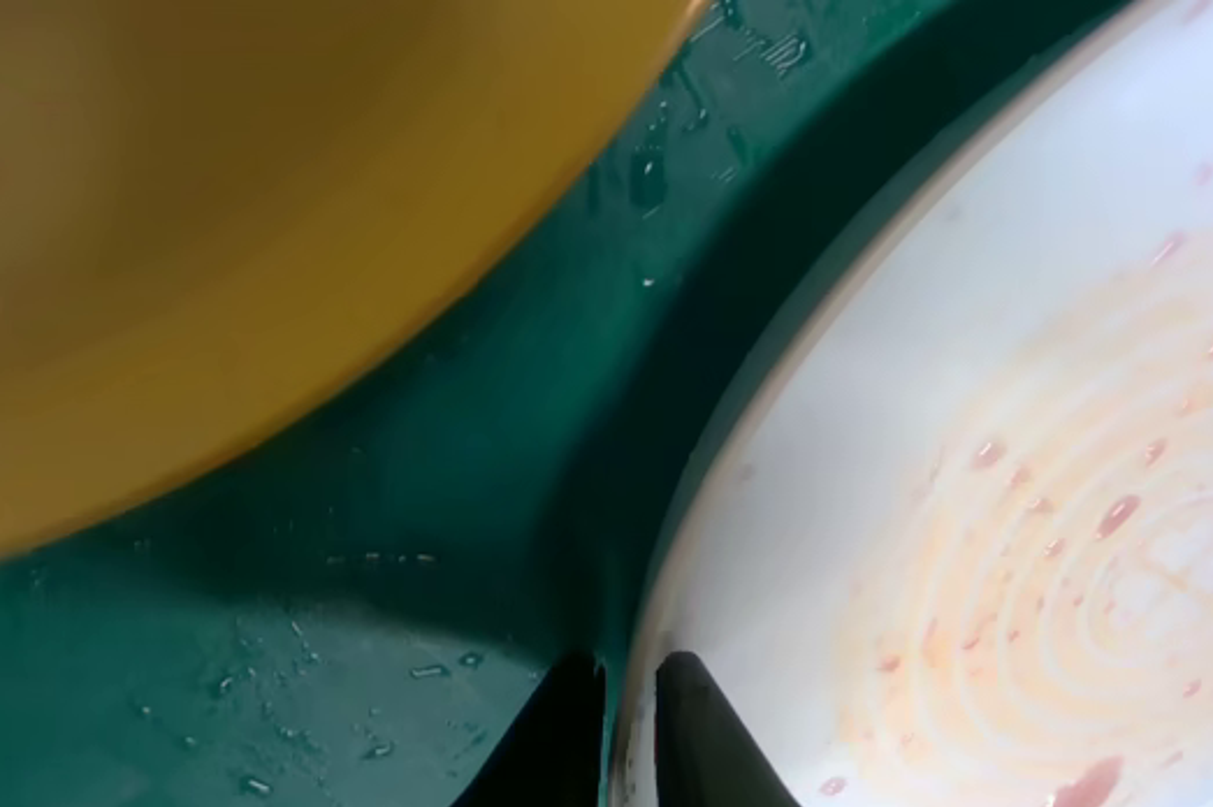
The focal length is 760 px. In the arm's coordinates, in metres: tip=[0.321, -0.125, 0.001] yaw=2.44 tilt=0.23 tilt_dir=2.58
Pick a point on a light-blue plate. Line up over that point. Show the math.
Light-blue plate: at (1093, 467)
Spot straight below the gripper: (616, 664)
Offset right in the picture ≈ 0.068 m
Offset up in the picture ≈ 0.021 m
Picture right, in the arm's axes = (cos(yaw), sin(yaw)) = (cos(2.44), sin(2.44)) = (-0.764, 0.645)
Picture up, in the arm's axes = (-sin(yaw), cos(yaw)) = (-0.645, -0.764)
Move = offset right * picture right + offset up * picture up = 0.068 * (-0.764, 0.645) + 0.021 * (-0.645, -0.764) = (-0.065, 0.028) m
New position = tip + move = (0.321, -0.125) + (-0.065, 0.028) = (0.256, -0.097) m
Length of the move = sqrt((-0.065)^2 + 0.028^2) = 0.071 m
Already lined up (within 0.02 m)? 0.071 >= 0.02, so no
